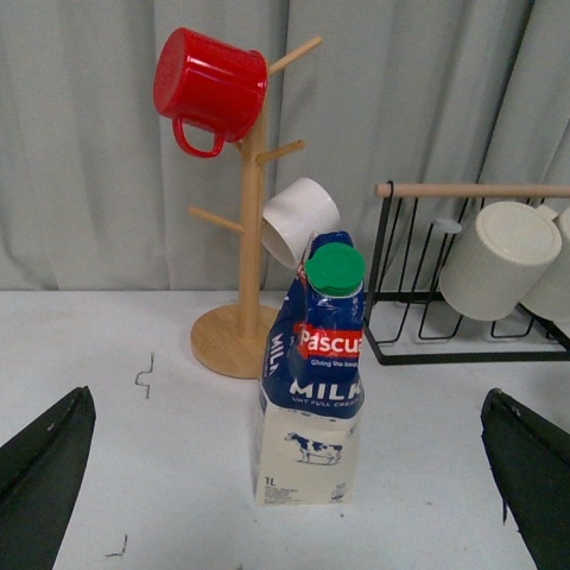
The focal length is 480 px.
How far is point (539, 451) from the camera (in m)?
0.082
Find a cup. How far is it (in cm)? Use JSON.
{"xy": [210, 83], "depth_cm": 34.9}
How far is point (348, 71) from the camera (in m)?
0.455
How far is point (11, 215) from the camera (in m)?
0.541
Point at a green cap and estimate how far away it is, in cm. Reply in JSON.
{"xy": [335, 267], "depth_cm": 26.2}
